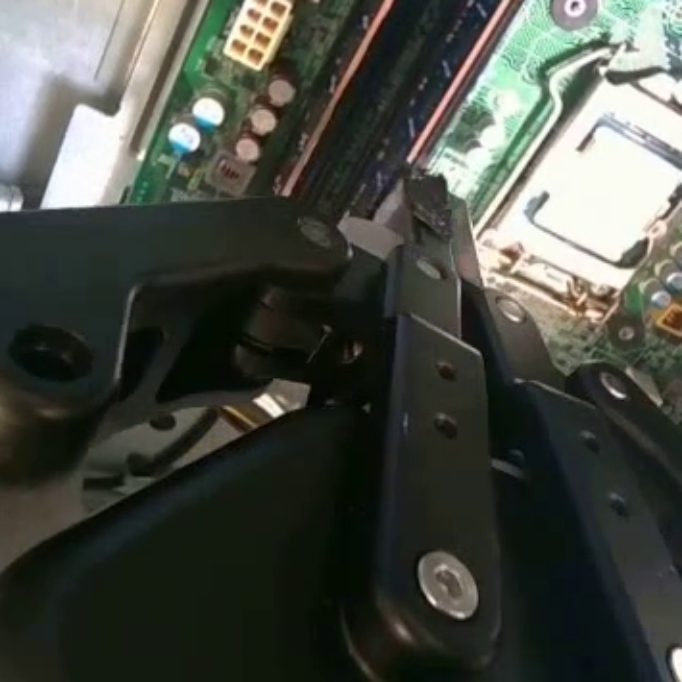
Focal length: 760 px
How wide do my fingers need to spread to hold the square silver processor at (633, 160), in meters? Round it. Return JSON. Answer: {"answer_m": 0.06}
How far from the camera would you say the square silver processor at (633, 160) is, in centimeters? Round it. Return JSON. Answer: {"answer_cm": 21}
